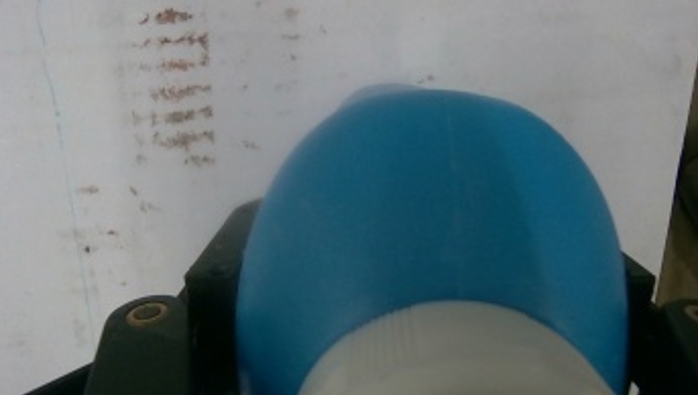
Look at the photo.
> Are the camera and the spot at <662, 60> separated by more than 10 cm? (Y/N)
Y
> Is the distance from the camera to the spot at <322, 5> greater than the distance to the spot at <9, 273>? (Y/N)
N
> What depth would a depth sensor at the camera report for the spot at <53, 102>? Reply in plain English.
Relative to the camera, the spot at <53, 102> sits at a depth of 21.1 cm.
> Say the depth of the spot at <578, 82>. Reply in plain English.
Along the camera's viewing axis, the spot at <578, 82> is 20.1 cm out.
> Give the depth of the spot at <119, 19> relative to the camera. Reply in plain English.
From the lens, the spot at <119, 19> is about 20.2 cm away.
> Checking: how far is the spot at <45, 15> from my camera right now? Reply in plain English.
Relative to the camera, the spot at <45, 15> sits at a depth of 20.2 cm.
